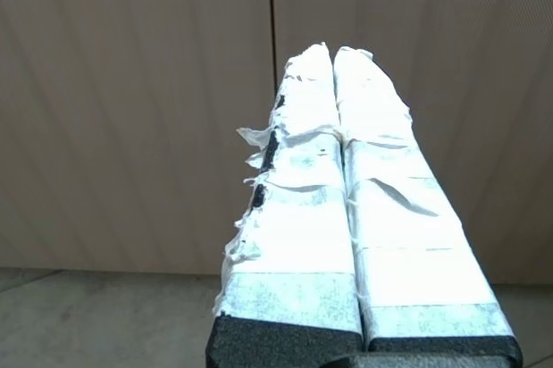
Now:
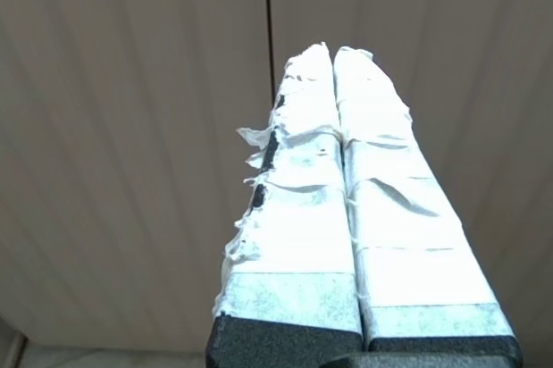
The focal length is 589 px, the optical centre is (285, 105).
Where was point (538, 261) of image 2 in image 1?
out of view
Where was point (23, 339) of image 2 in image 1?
out of view
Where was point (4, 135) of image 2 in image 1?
out of view
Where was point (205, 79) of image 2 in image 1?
out of view
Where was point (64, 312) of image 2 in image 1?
out of view
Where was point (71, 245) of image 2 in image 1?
out of view
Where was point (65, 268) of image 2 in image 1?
out of view
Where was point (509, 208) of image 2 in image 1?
out of view
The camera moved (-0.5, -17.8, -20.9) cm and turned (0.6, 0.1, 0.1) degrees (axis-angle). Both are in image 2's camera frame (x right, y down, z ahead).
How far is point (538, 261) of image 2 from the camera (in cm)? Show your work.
Match in image 1: out of view, so can't triangulate
Estimated depth ≈ 64.2 cm
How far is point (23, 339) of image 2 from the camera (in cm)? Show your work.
Match in image 1: out of view, so can't triangulate
Estimated depth ≈ 99.2 cm
